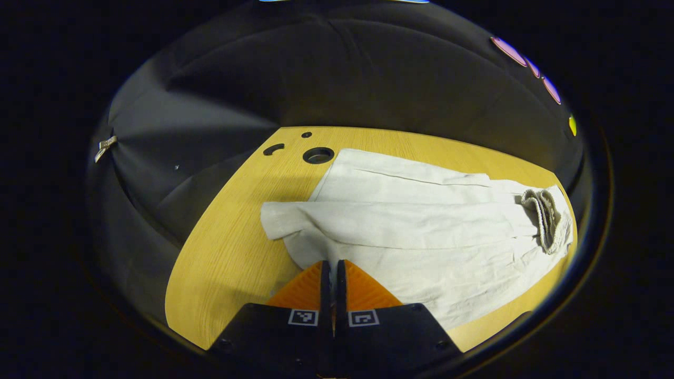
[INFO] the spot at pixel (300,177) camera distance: 255 mm.
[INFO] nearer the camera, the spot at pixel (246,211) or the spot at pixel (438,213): The spot at pixel (438,213).
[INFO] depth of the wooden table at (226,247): 166 mm.
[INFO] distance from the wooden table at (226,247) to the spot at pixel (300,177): 160 mm.
